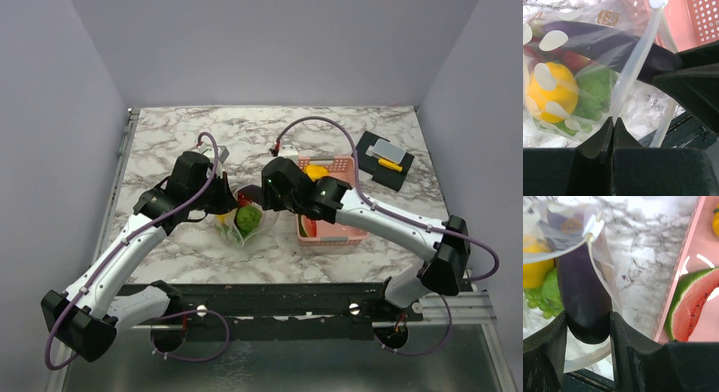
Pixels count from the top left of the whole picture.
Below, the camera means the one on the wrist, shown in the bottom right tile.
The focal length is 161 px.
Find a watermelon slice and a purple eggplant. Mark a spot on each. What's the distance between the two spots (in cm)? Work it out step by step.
Watermelon slice: at (699, 302), depth ≈ 25.8 cm
Purple eggplant: at (581, 290), depth ≈ 13.5 cm
Gap in the image plane ≈ 17.9 cm
Depth gap = 25.8 − 13.5 = 12.3 cm
Total distance = √(gap in the image plane² + depth gap²) = √(17.9² + 12.3²) = 21.7 cm
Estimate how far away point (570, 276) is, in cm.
14.1
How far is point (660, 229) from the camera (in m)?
0.284
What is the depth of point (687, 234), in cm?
21.9
